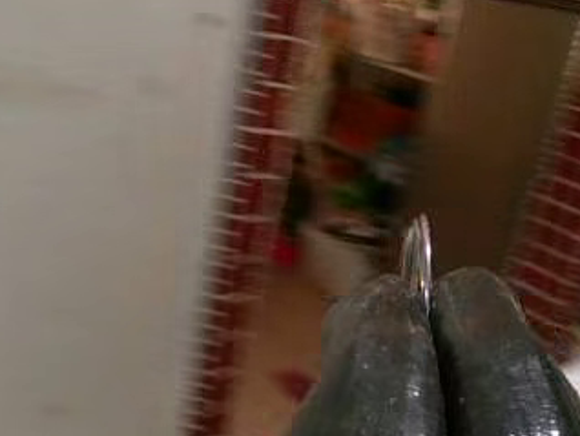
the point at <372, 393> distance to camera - 2.6in.
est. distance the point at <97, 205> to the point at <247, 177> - 6.9in.
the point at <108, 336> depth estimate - 33.8in.
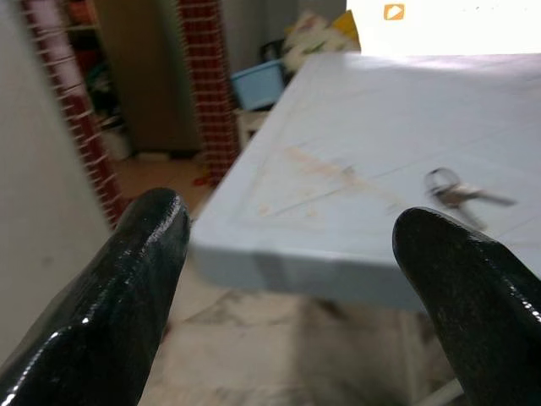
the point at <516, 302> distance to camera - 2.4in.
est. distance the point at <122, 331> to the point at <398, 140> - 15.5in.
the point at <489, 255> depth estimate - 2.8in.
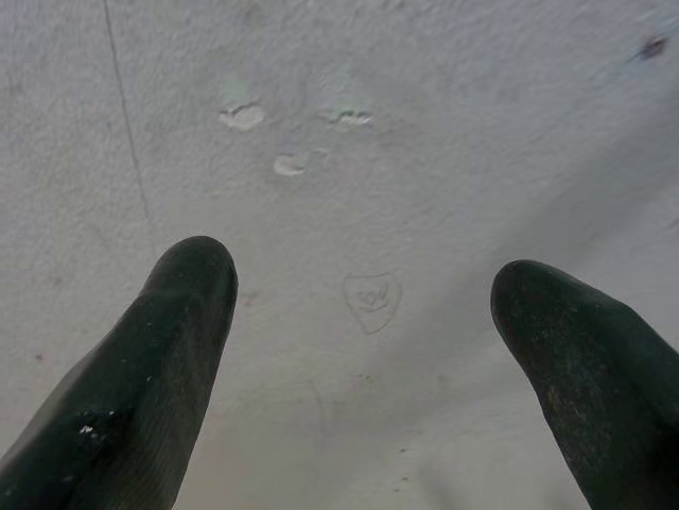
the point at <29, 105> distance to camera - 5.7in.
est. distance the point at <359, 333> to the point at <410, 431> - 3.7in.
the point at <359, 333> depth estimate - 8.4in.
